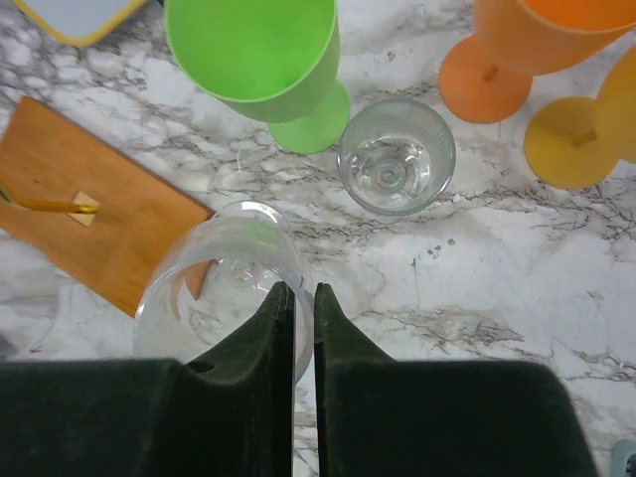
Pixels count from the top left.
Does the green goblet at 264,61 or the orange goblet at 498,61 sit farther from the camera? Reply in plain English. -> Comparing how far the green goblet at 264,61 and the orange goblet at 498,61 are from the camera, the farther is the green goblet.
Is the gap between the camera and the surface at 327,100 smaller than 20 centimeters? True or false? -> false
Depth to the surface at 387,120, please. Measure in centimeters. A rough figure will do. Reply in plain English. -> From the viewpoint of this photo, the surface at 387,120 is 23 centimeters away.
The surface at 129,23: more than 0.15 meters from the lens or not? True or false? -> true
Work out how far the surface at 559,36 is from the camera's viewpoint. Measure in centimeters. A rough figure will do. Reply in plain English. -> From the viewpoint of this photo, the surface at 559,36 is 17 centimeters away.
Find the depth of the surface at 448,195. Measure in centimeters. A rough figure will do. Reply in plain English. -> In camera coordinates, the surface at 448,195 has a depth of 33 centimeters.
